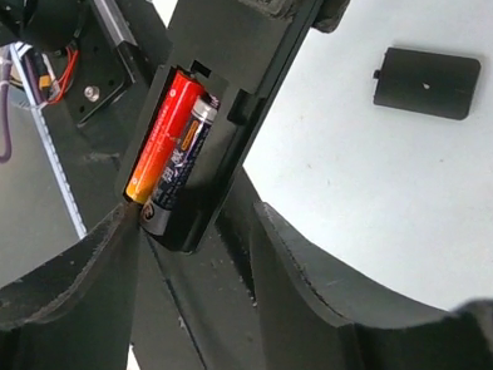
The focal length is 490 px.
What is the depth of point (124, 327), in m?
0.12
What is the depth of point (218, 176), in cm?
14.0
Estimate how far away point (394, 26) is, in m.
0.32
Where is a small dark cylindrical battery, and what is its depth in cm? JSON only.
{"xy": [156, 216], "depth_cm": 14.8}
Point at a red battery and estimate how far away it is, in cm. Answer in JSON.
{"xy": [186, 90], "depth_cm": 13.8}
